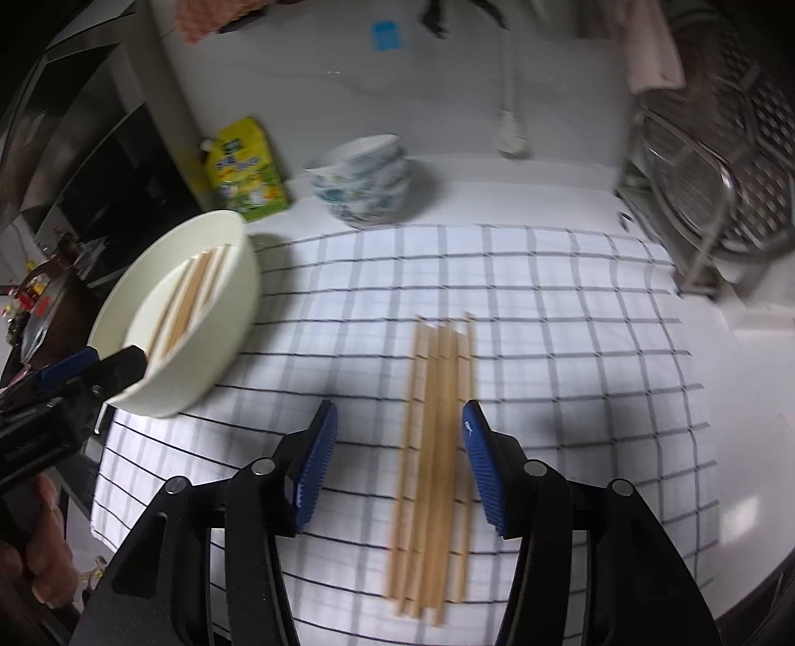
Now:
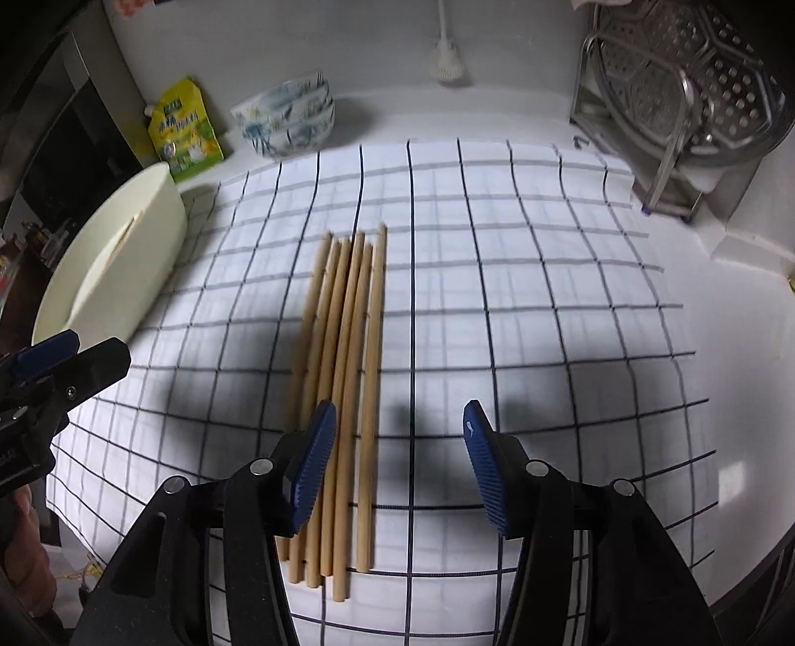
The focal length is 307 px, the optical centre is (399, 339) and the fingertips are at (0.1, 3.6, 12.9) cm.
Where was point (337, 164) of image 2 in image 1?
[418, 242]
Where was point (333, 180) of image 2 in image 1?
[415, 258]
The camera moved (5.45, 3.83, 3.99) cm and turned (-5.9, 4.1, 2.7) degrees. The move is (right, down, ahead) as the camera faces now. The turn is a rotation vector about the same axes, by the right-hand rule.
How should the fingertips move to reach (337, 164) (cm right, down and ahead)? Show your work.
In image 1: (418, 242)
Lens distortion: too large to triangulate
Depth: about 26.4 cm
Right of the camera: about -6.2 cm
Down from the camera: about -17.4 cm
From the fingertips = (right, down, depth) - fingertips = (-6.2, -17.4, 26.4) - (0.1, 3.6, 12.9) = (-6.3, -21.0, 13.5) cm
Between the fingers? no
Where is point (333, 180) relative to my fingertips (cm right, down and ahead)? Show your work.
In image 1: (415, 258)
Lens distortion: too large to triangulate
Depth: about 26.7 cm
Right of the camera: about -6.5 cm
Down from the camera: about -15.6 cm
From the fingertips = (right, down, depth) - fingertips = (-6.5, -15.6, 26.7) - (0.1, 3.6, 12.9) = (-6.6, -19.2, 13.8) cm
Between the fingers? no
